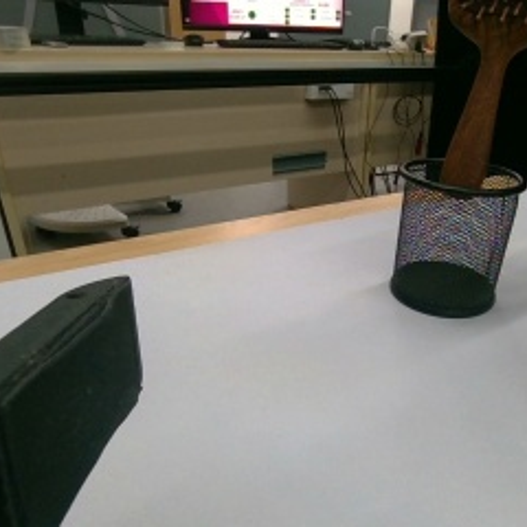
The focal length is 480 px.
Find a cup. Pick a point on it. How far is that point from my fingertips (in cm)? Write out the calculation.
Where the fingertips would meet: pixel (355, 295), depth ≈ 11.4 cm
Cup: pixel (457, 220), depth ≈ 32.0 cm
Ahead = object depth - fingertip depth = 32.0 - 11.4 = 20.6 cm
Right of the fingertips ≈ 8.6 cm
Down from the fingertips ≈ -3.6 cm
Distance = √(ahead² + right² + down²) = √(20.6² + 8.6² + (-3.6)²) = 22.6 cm
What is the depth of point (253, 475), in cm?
22.0
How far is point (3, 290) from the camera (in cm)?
36.1
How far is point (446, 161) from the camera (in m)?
0.344
